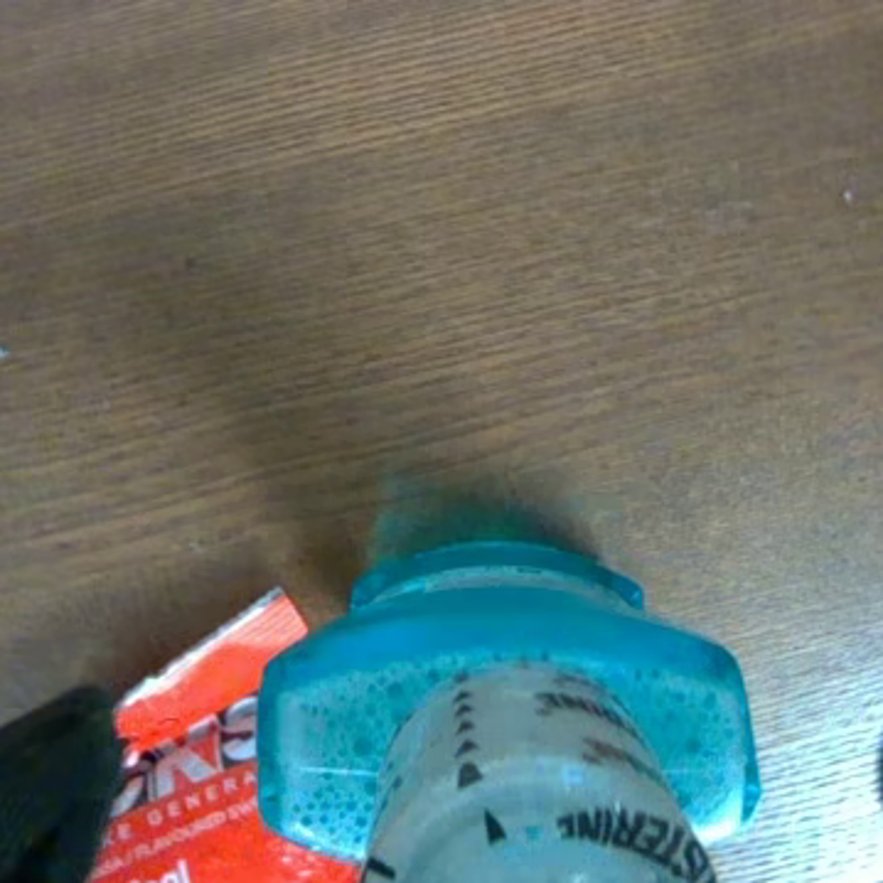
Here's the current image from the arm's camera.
> How far ahead, along the approach direction, is the red snack packet from the gripper fingers in inches?
approx. 2.6 in
> Is the red snack packet on the gripper's right or left side?
left
> Determine the vertical component, in the gripper camera image, of the red snack packet's offset from the gripper's pointing line. I need it in inches.
4.0 in down
